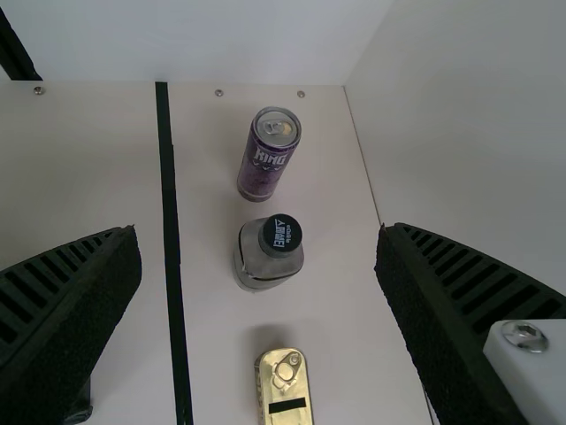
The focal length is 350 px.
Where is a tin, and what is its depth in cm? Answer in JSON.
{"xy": [281, 376], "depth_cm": 39.1}
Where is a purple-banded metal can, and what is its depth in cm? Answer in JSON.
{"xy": [274, 137], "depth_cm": 37.8}
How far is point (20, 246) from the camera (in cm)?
41.7
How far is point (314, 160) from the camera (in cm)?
55.8
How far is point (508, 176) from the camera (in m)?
0.336
